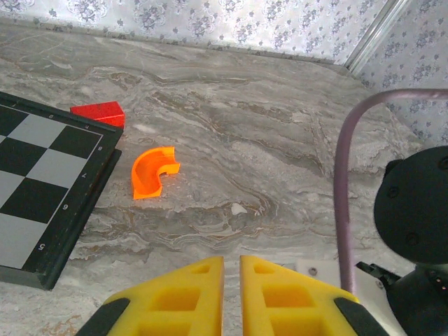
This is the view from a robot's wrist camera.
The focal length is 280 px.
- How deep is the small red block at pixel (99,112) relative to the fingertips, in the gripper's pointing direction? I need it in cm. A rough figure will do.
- 28 cm
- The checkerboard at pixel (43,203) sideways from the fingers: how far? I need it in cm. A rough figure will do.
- left 17 cm
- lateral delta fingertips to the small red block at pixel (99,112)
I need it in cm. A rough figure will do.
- left 17 cm
